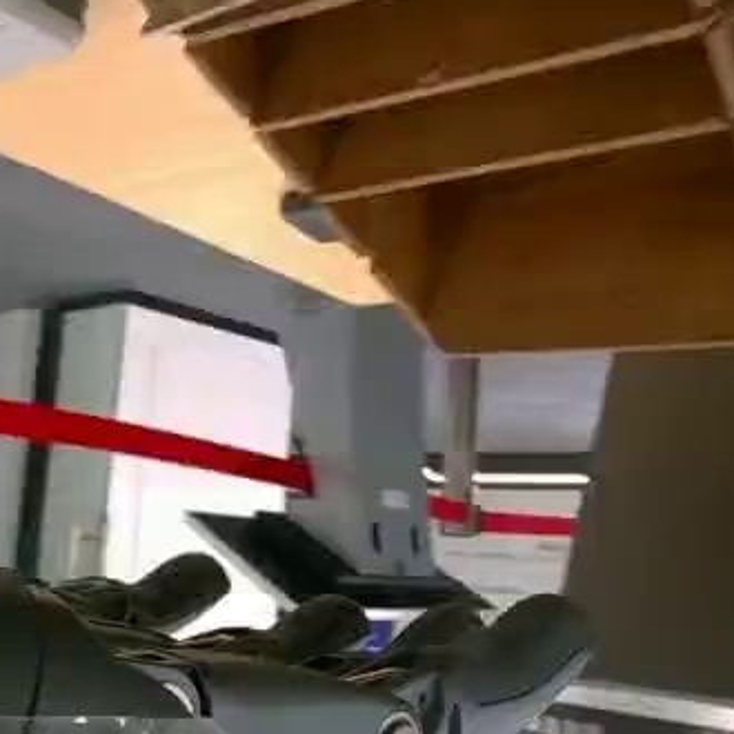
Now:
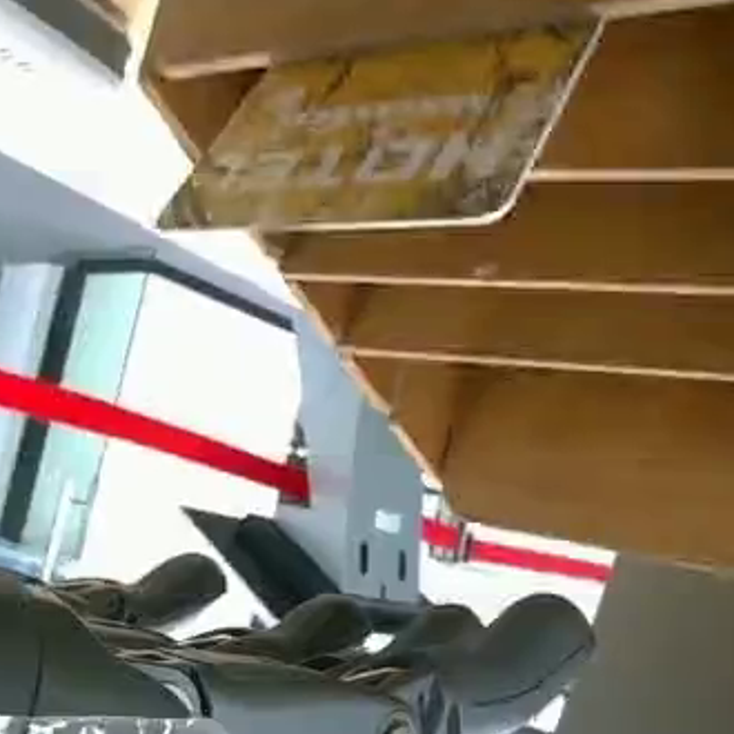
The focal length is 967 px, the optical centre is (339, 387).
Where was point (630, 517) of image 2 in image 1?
[597, 319]
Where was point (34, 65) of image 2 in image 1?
[1, 23]
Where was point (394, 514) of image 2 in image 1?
[401, 492]
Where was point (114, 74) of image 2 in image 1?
[74, 21]
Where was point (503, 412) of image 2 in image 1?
[473, 256]
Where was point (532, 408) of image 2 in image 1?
[498, 246]
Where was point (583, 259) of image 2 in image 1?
[511, 46]
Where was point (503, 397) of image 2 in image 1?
[471, 243]
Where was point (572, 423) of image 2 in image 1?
[536, 251]
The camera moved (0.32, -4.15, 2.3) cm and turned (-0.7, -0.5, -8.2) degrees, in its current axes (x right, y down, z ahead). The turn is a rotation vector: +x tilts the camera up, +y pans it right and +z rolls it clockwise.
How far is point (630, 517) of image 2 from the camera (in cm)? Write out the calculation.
In image 1: (597, 319)
Lens distortion: small
Corrected for the turn = (597, 319) rotated by (0.7, 0.5, 8.2) degrees = (614, 345)
Shift in y = 345 - 517 = -172 px
Pixels from centre = 345 - 387 = -42 px
Depth = (focal length * move down - pixels from centre * move ahead) / shift = (967 * (-4.15) - (-42) * 2.3) / (-172) = (-4013.05 - (-96.6)) / (-172) = -3916.45 / (-172) = 22.8 cm
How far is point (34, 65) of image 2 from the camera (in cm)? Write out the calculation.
In image 1: (1, 23)
Lens distortion: small
Corrected for the turn = (1, 23) rotated by (0.7, 0.5, 8.2) degrees = (65, -34)
Shift in y = -34 - 65 = -99 px
Pixels from centre = -34 - 387 = -421 px
Depth = (focal length * move down - pixels from centre * move ahead) / shift = (967 * (-4.15) - (-421) * 2.3) / (-99) = (-4013.05 - (-968.3)) / (-99) = -3044.75 / (-99) = 30.8 cm
